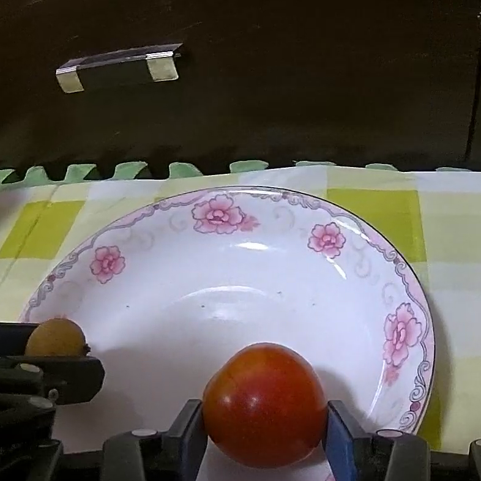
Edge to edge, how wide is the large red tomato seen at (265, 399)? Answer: About 3.7 cm.
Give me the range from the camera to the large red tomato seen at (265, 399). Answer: Looks like 12.6 cm.
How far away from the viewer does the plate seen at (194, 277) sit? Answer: It's 23.3 cm away.
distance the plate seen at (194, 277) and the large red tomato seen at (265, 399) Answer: Roughly 12.0 cm.
